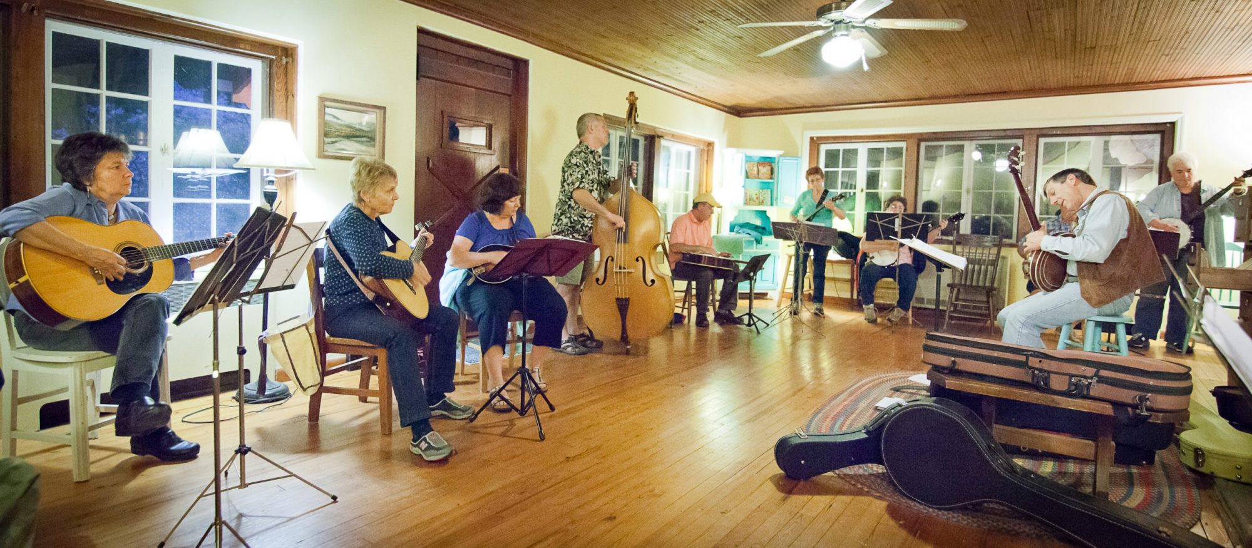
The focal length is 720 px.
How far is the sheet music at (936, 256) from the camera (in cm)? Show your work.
Edge pixels: (899, 239), (966, 266)
True span ~ 40.2 cm
Span in the image = sqrt((966 - 899)**2 + (266 - 239)**2) = 72 px
Depth = focal length * true span / span in the image = 720 * 40.2 / 72 = 402.0 cm
